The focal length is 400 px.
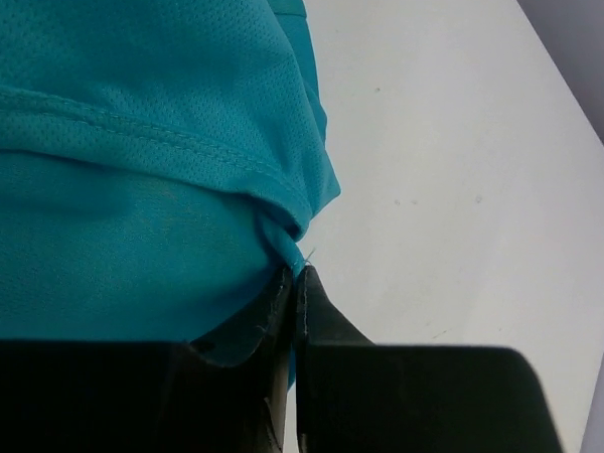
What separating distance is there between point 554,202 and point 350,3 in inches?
10.00

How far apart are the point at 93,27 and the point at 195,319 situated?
0.089 meters

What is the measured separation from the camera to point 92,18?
0.098m

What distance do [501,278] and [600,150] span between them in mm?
209

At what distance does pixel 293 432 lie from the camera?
0.062 meters

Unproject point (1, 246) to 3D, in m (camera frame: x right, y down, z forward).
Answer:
(-0.079, 0.005, 0.105)

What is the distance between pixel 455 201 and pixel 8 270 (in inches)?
9.45

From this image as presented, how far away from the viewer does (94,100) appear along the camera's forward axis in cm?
10.4

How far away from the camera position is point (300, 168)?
136mm

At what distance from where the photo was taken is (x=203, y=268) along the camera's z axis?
0.421ft

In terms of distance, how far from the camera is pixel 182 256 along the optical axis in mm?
125

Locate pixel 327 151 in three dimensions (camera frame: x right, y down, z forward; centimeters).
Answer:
(1.3, -3.8, 20.2)

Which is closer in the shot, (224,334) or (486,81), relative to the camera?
(224,334)

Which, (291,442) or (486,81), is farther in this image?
(486,81)

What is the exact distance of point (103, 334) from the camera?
0.398 feet

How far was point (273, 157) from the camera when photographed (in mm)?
129

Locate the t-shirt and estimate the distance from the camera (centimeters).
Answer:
(133, 177), 11.2 centimeters

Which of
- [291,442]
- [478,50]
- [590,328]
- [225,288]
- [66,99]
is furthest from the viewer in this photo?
[590,328]
